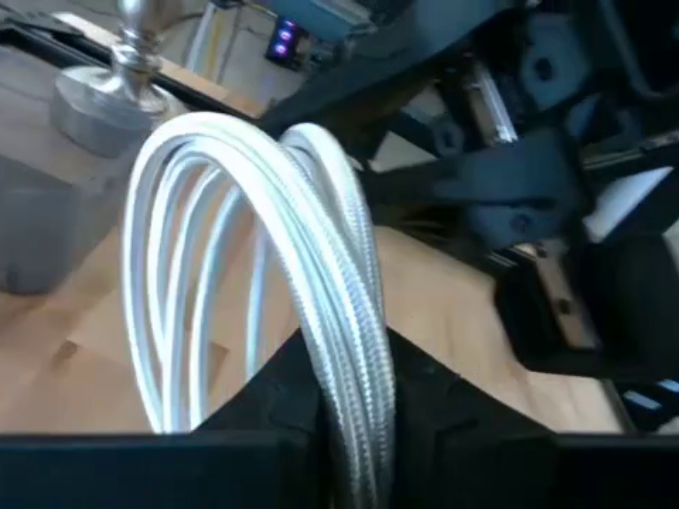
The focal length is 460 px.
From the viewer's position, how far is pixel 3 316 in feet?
0.811

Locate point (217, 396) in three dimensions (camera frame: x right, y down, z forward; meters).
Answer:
(-0.075, 0.087, 0.274)

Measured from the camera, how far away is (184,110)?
0.482m

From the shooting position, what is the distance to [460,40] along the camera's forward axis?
138mm

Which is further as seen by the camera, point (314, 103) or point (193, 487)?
point (314, 103)

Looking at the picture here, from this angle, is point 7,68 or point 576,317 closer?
point 576,317

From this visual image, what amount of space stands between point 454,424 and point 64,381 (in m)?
0.245

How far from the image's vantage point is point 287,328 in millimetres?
347

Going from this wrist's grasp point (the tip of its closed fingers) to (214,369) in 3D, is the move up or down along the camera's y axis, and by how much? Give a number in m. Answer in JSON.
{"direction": "down", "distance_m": 0.054}

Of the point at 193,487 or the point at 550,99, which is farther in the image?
the point at 550,99

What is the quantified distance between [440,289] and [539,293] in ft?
1.100

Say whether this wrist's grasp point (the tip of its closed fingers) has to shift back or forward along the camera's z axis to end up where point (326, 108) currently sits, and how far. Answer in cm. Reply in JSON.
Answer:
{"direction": "forward", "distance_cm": 2.7}

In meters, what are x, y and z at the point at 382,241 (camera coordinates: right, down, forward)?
(0.047, -0.015, 0.526)

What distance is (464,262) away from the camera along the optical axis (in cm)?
57.9

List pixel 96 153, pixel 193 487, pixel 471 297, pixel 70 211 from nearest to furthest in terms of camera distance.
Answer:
pixel 193 487 → pixel 70 211 → pixel 96 153 → pixel 471 297

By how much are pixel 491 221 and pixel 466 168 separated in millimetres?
20

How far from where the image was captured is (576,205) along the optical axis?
13.2 cm

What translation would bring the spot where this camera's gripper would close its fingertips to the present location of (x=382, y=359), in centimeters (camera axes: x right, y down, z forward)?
(0.6, -0.3, -3.5)

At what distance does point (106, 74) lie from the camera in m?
0.430

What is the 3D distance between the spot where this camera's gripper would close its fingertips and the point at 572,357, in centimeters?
9.0

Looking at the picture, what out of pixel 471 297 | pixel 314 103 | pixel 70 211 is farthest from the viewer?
pixel 471 297

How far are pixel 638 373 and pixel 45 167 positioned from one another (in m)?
0.403

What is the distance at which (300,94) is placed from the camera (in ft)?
0.451

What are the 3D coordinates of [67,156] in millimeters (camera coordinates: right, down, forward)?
(-235, -85, 376)

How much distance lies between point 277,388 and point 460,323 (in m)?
0.419

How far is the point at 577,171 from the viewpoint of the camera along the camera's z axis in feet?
0.432

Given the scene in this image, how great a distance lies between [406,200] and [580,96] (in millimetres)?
59
